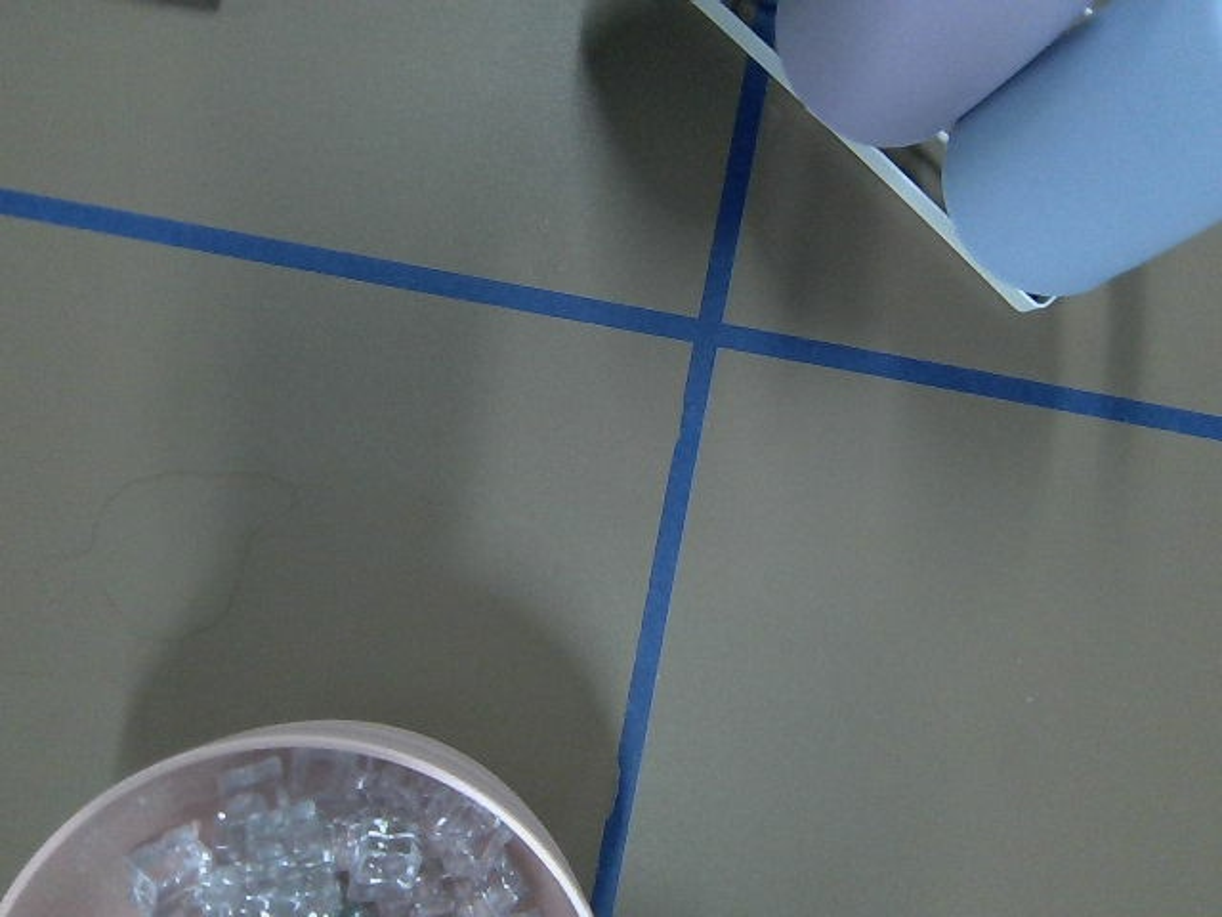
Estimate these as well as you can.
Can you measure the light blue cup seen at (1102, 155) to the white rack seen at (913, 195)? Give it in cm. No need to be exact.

The estimated distance from the white rack seen at (913, 195) to the light blue cup seen at (1102, 155) is 12 centimeters.

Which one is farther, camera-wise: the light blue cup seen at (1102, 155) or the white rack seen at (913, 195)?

Of the light blue cup seen at (1102, 155) and the white rack seen at (913, 195), the camera is farther from the white rack.

